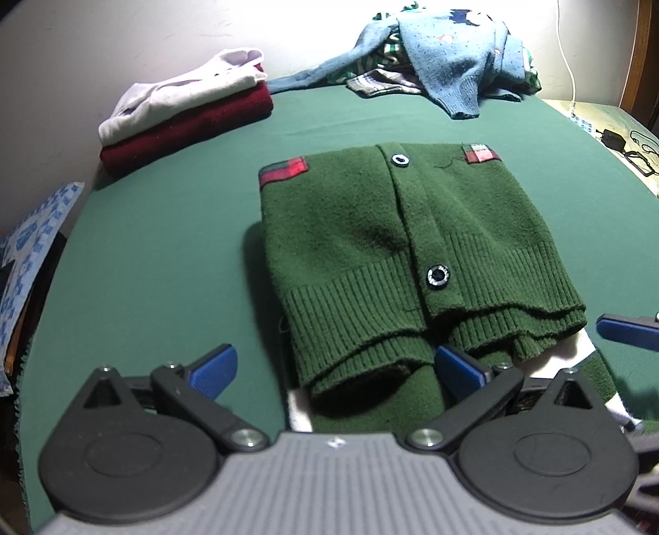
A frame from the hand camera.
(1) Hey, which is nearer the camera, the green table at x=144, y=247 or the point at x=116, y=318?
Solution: The point at x=116, y=318
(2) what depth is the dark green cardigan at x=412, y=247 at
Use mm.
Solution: Approx. 165 mm
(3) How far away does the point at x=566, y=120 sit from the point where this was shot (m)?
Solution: Approx. 0.342 m
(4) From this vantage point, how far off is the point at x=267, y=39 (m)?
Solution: Approx. 0.449 m
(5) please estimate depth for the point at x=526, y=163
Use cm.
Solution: Approx. 27.4 cm
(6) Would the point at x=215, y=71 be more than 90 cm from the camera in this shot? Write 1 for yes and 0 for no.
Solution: 0
